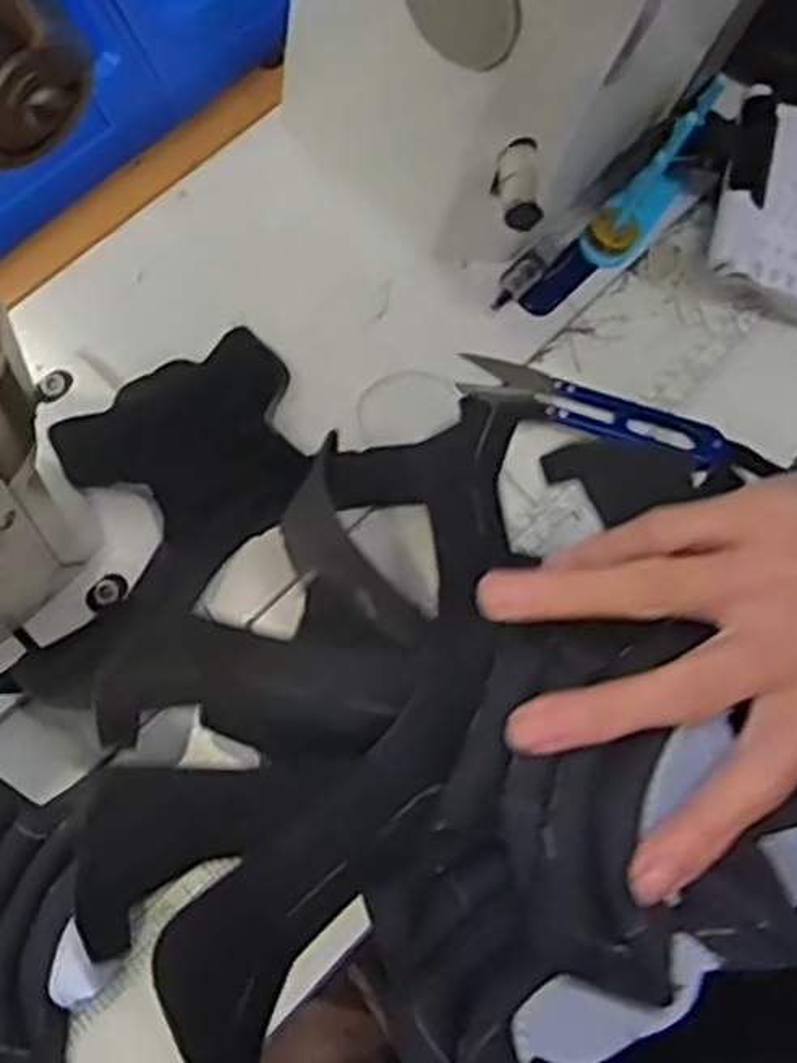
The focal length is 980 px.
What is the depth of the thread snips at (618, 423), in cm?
43.7
